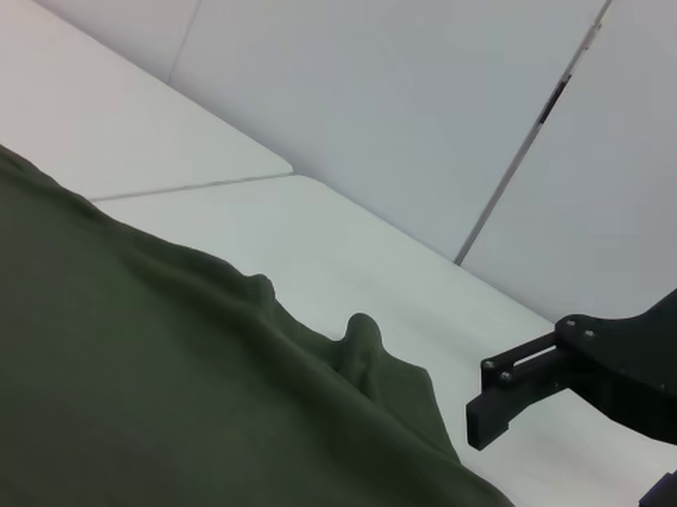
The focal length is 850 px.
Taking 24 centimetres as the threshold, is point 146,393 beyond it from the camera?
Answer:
yes
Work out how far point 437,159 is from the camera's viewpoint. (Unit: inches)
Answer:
33.4 inches
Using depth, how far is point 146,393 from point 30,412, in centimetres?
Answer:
6.2 centimetres
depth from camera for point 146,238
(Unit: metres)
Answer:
0.548 metres
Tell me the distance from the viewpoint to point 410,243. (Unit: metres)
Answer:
0.853 metres
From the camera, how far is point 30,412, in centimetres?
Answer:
35.7 centimetres
